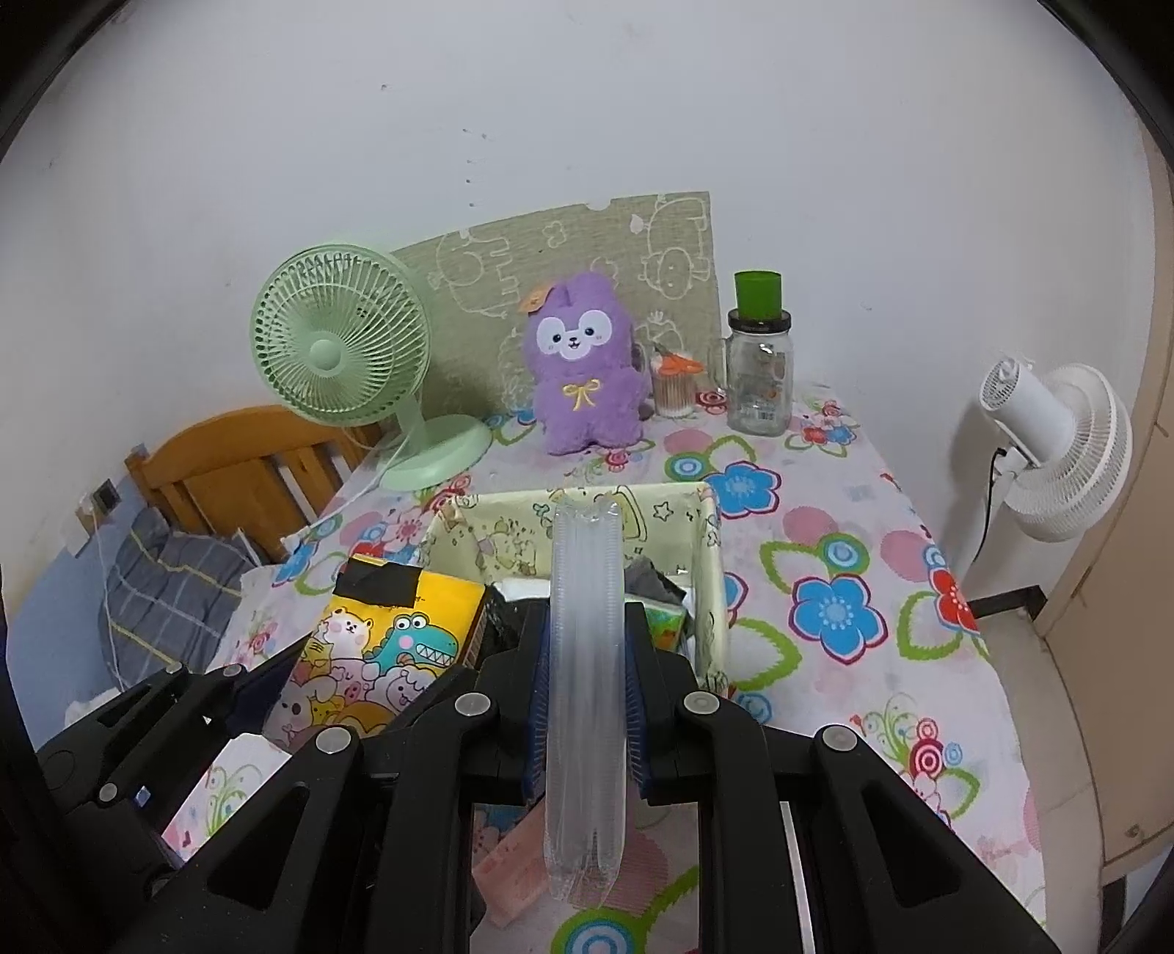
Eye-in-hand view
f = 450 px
* **the purple plush toy at (577, 346) width (real):** 11.9 cm
* **real distance the purple plush toy at (577, 346) to the box at (486, 538):** 26.7 cm
